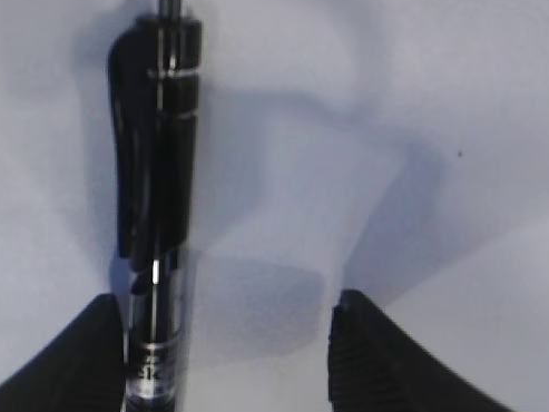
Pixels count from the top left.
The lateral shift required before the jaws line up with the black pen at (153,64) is 1 cm to the left.
